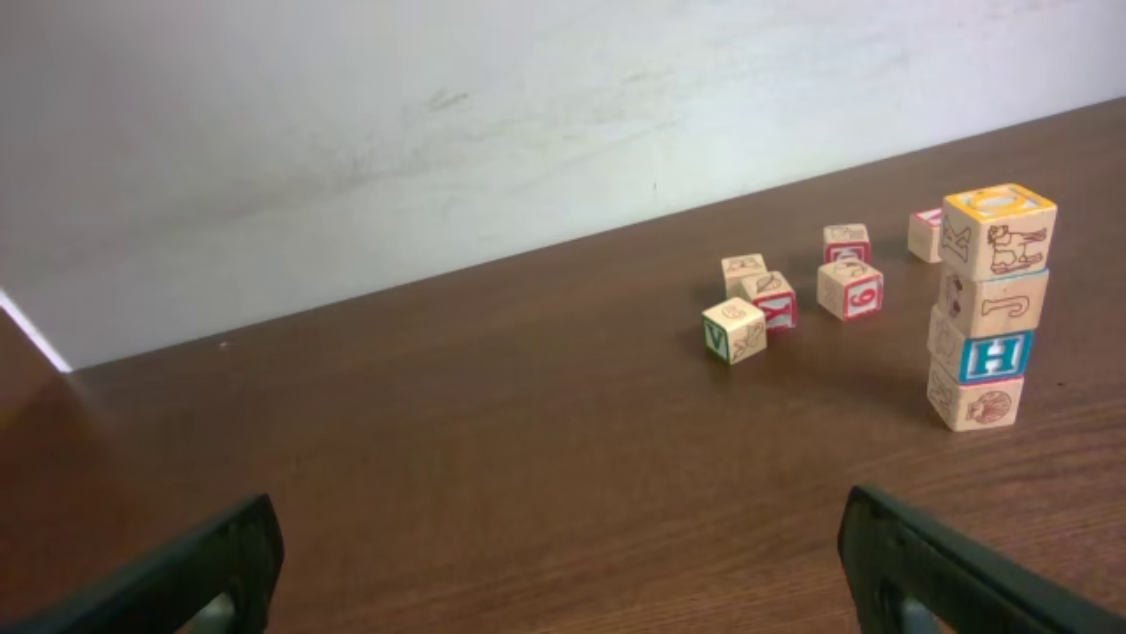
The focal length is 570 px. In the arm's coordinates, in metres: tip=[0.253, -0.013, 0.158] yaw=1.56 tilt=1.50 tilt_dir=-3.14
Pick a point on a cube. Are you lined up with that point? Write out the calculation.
Cube: at (998, 219)
Going straight down, the gripper lands: below the picture
Error right in the picture ≈ 0.176 m
Error up in the picture ≈ 0.160 m
Picture right, in the arm's axes = (cos(yaw), sin(yaw)) = (cos(1.56), sin(1.56)) = (0.011, 1.000)
Picture up, in the arm's axes = (-sin(yaw), cos(yaw)) = (-1.000, 0.011)
Move = error right · picture right + error up · picture up = 0.176 · (0.011, 1.000) + 0.160 · (-1.000, 0.011) = (-0.158, 0.178) m
New position = tip + move = (0.253, -0.013) + (-0.158, 0.178) = (0.095, 0.165) m
Length of the move = √((-0.158)² + 0.178²) = 0.238 m
Lined up (within 0.02 m)? 0.238 ≥ 0.02, so no
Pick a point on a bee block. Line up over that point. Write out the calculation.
Bee block: at (732, 317)
Going straight down, the gripper lands: below the picture
Error right in the picture ≈ 0.083 m
Error up in the picture ≈ 0.264 m
Picture right, in the arm's axes = (cos(yaw), sin(yaw)) = (cos(1.56), sin(1.56)) = (0.011, 1.000)
Picture up, in the arm's axes = (-sin(yaw), cos(yaw)) = (-1.000, 0.011)
Move = error right · picture right + error up · picture up = 0.083 · (0.011, 1.000) + 0.264 · (-1.000, 0.011) = (-0.263, 0.086) m
New position = tip + move = (0.253, -0.013) + (-0.263, 0.086) = (-0.010, 0.073) m
Length of the move = √((-0.263)² + 0.086²) = 0.277 m
Lined up before moving (within 0.02 m)? 0.277 ≥ 0.02, so no
